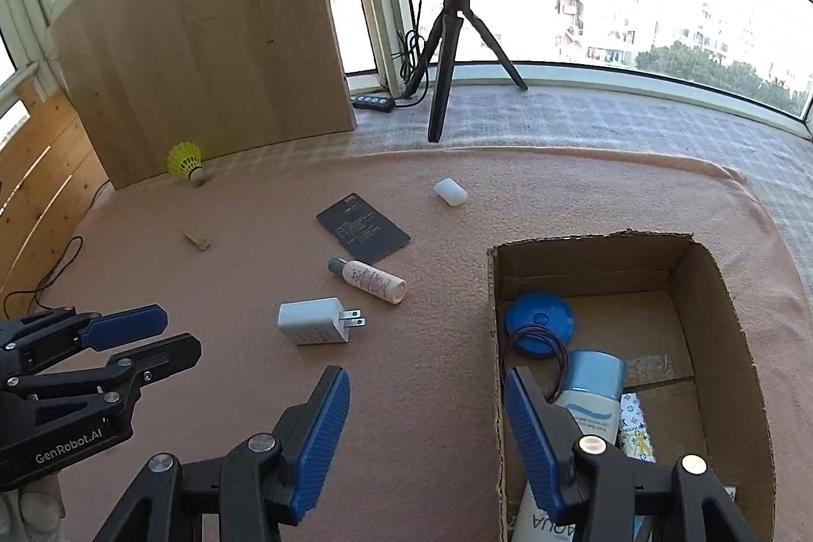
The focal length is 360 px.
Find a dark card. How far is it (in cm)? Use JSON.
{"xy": [364, 231], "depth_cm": 33.7}
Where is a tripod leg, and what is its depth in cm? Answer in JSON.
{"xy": [477, 23], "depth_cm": 35.4}
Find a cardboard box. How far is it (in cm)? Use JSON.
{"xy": [649, 299], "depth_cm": 25.2}
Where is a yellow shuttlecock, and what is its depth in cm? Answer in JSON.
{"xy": [183, 162], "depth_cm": 42.8}
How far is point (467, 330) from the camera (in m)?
0.268
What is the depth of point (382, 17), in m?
0.383
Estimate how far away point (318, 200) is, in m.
0.374
